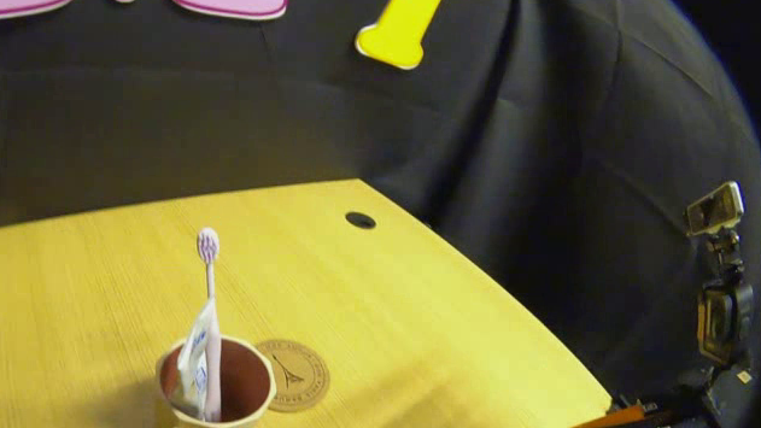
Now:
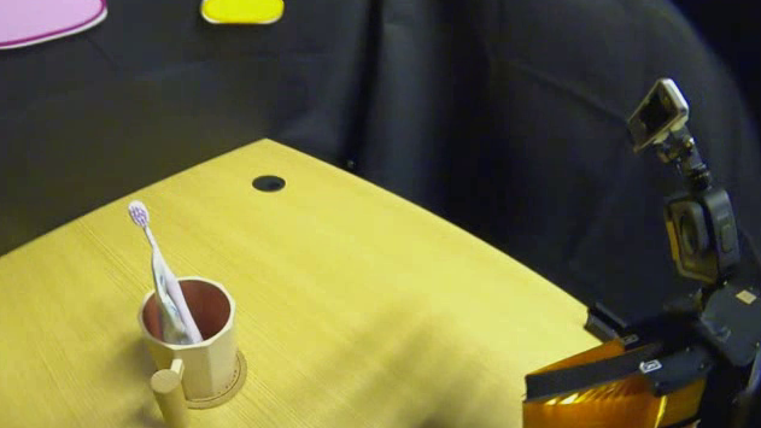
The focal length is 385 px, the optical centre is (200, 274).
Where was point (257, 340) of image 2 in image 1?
[337, 355]
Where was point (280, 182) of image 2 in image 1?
[370, 222]
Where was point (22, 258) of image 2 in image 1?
[108, 221]
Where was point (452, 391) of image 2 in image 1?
out of view
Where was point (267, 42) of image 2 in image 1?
[396, 87]
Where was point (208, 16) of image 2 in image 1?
[360, 45]
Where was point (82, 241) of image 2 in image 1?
[175, 222]
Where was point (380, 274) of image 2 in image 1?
[449, 323]
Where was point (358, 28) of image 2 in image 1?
[471, 97]
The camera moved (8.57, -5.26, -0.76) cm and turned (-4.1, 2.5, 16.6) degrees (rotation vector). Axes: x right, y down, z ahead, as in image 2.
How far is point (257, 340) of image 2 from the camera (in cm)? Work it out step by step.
Match in image 1: (337, 355)
Lens distortion: too large to triangulate
Depth by eye ~ 40.0 cm
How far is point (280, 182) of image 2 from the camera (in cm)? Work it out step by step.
Match in image 1: (370, 222)
Lens distortion: too large to triangulate
Depth by eye ~ 63.7 cm
